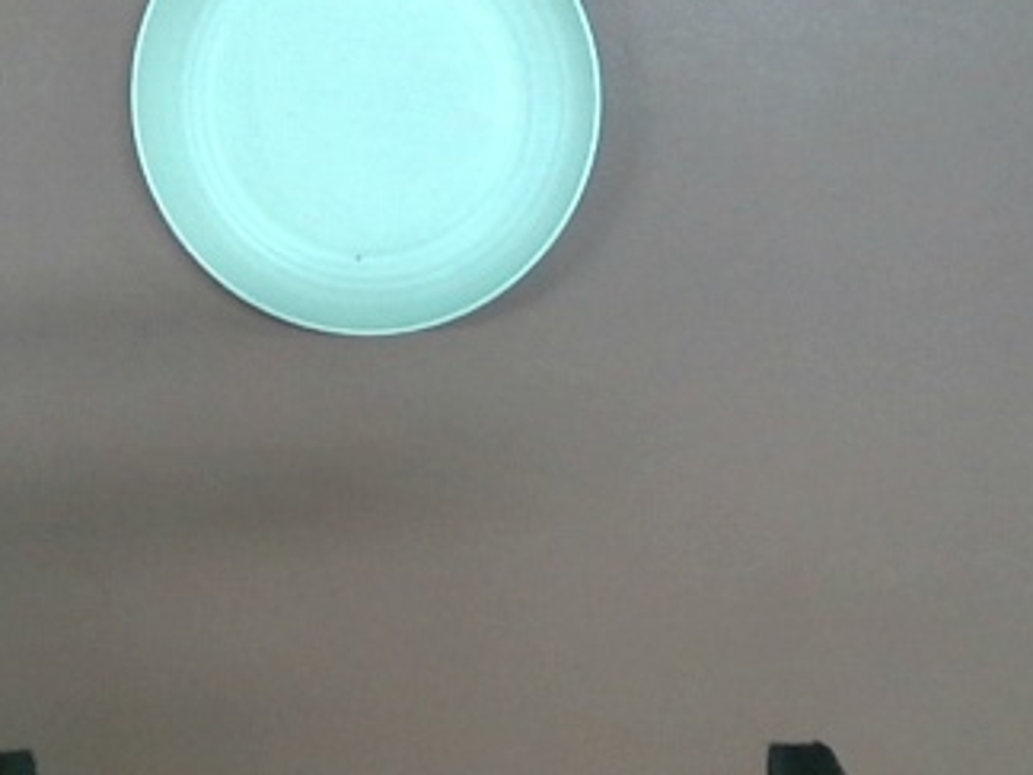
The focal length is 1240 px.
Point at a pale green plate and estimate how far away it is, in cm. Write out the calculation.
Pixel: (368, 62)
Opposite edges: (135, 97), (597, 97)
Apparent span = 597 − 135 = 462 px
Real span ≈ 22.4 cm
Depth = focal length × real span / apparent span = 1240 × 22.4 / 462 = 60.1 cm
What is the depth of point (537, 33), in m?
0.600
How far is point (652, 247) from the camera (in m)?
0.623
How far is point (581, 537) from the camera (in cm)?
64.8
